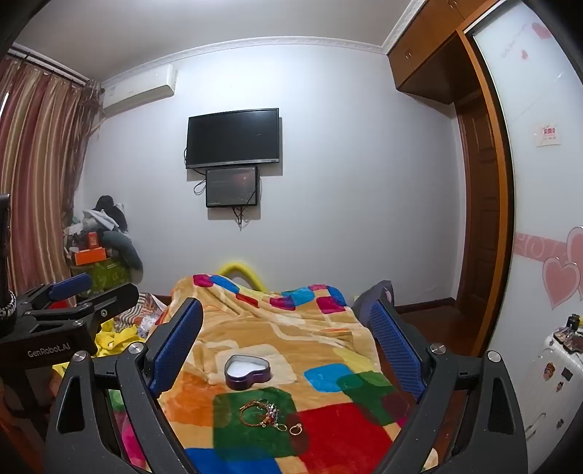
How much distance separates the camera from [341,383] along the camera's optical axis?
0.396 m

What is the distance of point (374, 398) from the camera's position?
1.115 ft

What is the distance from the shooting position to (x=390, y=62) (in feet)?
4.776

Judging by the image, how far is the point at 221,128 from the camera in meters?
1.531

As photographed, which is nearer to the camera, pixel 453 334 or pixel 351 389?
pixel 351 389

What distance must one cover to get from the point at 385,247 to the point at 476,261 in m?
0.921

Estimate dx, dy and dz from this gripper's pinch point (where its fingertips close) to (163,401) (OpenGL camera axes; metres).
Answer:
(-0.218, -0.250, -0.156)

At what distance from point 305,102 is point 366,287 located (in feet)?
5.280

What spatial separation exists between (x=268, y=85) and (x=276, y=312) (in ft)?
5.659

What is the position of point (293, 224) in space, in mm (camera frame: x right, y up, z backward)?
(68, 129, -1710)

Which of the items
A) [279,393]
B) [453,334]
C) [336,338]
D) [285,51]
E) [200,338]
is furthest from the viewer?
[285,51]

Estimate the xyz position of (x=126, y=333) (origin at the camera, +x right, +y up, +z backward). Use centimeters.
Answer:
(-59.9, -34.6, -64.8)

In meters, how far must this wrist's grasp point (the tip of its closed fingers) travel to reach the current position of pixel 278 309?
0.873

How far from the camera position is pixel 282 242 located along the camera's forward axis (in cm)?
172.9

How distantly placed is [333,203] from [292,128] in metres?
0.671

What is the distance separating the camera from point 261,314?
0.851 m

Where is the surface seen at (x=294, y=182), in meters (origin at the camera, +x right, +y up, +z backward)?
(0.078, 0.450, -1.665)

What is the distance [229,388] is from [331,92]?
201.1 centimetres

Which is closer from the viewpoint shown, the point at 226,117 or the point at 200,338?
the point at 200,338

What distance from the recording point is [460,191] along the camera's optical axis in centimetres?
165.0

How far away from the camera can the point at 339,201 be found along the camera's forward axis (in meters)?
1.683

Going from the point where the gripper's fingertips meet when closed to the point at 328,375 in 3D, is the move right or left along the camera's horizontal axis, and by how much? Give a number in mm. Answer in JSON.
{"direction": "right", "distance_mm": 96}

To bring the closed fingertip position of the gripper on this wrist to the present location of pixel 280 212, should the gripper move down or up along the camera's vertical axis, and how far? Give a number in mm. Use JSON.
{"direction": "up", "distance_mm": 258}

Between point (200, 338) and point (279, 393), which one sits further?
point (200, 338)

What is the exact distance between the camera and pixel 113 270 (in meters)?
1.489

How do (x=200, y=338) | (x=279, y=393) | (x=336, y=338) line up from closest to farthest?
(x=279, y=393), (x=200, y=338), (x=336, y=338)

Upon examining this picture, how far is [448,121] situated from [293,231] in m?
1.935
